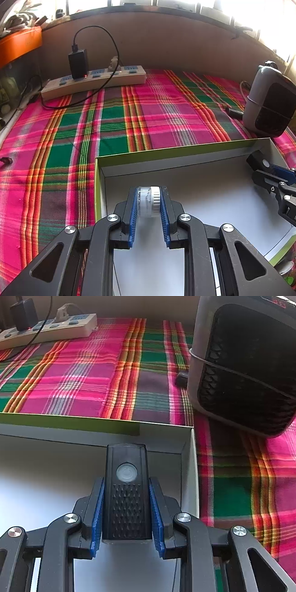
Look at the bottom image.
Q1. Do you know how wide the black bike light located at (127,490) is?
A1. Around 26 millimeters, I'd say.

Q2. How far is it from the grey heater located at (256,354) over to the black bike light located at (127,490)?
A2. About 129 millimeters apart.

